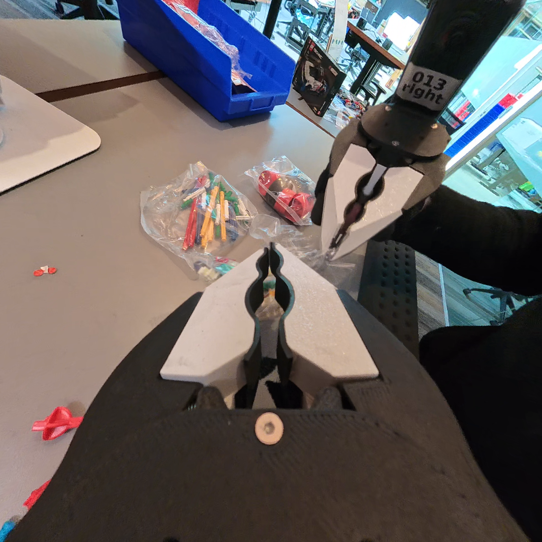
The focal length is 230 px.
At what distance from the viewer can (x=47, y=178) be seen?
0.805ft

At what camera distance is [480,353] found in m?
0.255

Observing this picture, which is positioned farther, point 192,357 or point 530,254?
point 530,254

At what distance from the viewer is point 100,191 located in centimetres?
26.3

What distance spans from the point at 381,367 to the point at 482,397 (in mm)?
247

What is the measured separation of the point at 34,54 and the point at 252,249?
430mm

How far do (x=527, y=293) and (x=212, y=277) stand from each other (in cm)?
44.4

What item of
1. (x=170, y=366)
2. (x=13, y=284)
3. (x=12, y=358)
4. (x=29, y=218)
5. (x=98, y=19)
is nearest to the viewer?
(x=170, y=366)

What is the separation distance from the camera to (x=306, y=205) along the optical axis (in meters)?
0.343

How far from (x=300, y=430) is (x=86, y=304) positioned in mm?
229

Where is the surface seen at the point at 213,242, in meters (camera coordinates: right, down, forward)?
(-0.072, -0.036, 0.287)

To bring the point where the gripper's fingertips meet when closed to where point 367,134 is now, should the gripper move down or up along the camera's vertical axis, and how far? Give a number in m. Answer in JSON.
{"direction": "up", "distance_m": 0.097}

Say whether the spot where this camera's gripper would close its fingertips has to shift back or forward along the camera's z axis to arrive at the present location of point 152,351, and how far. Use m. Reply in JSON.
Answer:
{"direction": "back", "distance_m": 0.081}

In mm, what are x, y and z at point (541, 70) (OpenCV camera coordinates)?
(3774, -2797, 3175)

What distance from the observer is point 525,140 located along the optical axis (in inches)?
99.91

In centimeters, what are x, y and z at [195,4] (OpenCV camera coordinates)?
(-16.8, -59.2, 50.4)

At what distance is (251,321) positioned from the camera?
0.264 feet

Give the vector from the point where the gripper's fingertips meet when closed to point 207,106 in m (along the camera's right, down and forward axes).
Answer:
(-0.120, -0.295, 0.278)

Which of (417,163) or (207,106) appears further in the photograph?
(207,106)

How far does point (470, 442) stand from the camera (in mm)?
201

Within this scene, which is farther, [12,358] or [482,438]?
[482,438]

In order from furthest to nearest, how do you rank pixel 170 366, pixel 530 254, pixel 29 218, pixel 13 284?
pixel 530 254 > pixel 29 218 > pixel 13 284 > pixel 170 366

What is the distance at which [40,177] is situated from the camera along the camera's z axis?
9.56 inches

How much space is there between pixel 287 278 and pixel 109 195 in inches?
10.67

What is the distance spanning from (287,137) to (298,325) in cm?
54.3

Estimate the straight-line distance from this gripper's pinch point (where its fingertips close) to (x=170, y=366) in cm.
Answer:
10.0

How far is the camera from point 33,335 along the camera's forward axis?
0.177 meters
